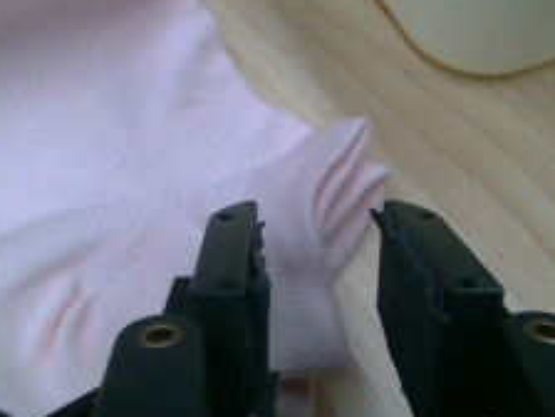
1. What's the depth of pixel (x=516, y=286) in this frame?
13.3 centimetres
2. What's the depth of pixel (x=298, y=279) in this frame?
10.3 centimetres
3. What's the depth of pixel (x=310, y=395) in this frame?
10.6 centimetres
4. What's the depth of pixel (x=353, y=35) in this frame?
17.1 centimetres
5. What's the depth of pixel (x=130, y=13) in this frame?
14.0 centimetres
6. What's the depth of pixel (x=405, y=266) in this frame?
8.0 centimetres
7. How far off is pixel (x=415, y=50) from whoever took this picture?
17.0 centimetres
